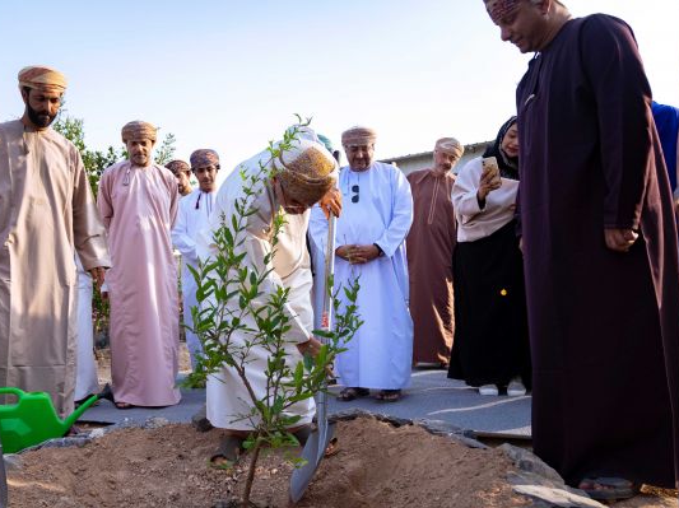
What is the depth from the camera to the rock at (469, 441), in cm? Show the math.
Edges: (444, 432), (489, 448)
True size parallel to the image plane ≈ 18.8 cm
Size in pixels = √((489 - 444)² + (448 - 432)²) = 48 px
Focal length ≈ 730 px
Distance from the camera = focal length · true size / size in pixels = 730 · 18.8 / 48 = 285.9 cm
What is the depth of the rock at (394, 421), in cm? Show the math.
Edges: (375, 417), (414, 424)
True size parallel to the image plane ≈ 18.2 cm
Size in pixels = √((414 - 375)² + (424 - 417)²) = 40 px
Distance from the camera = focal length · true size / size in pixels = 730 · 18.2 / 40 = 332.1 cm
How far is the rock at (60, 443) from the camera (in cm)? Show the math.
Edges: (28, 448), (91, 441)
True size parallel to the image plane ≈ 28.6 cm
Size in pixels = √((91 - 28)² + (448 - 441)²) = 63 px
Distance from the camera = focal length · true size / size in pixels = 730 · 28.6 / 63 = 331.4 cm
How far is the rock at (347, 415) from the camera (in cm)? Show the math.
Edges: (329, 420), (368, 411)
True size parallel to the image plane ≈ 19.2 cm
Size in pixels = √((368 - 329)² + (420 - 411)²) = 40 px
Distance from the camera = focal length · true size / size in pixels = 730 · 19.2 / 40 = 350.4 cm
